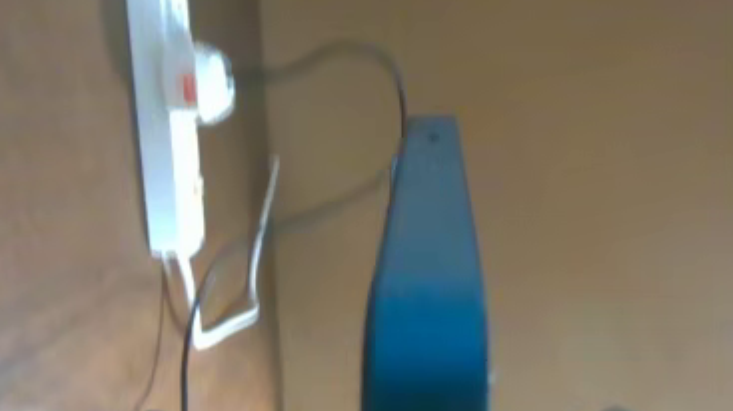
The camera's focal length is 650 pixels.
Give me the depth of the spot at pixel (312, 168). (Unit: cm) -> About 86.5 cm.
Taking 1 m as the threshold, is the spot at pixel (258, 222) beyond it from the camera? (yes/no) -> No.
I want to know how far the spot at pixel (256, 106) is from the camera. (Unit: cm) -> About 80.7 cm.
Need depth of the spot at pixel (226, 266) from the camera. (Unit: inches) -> About 26.4 in.
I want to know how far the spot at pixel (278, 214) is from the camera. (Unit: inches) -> About 34.6 in.
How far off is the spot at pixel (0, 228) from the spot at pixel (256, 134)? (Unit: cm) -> About 49.0 cm.
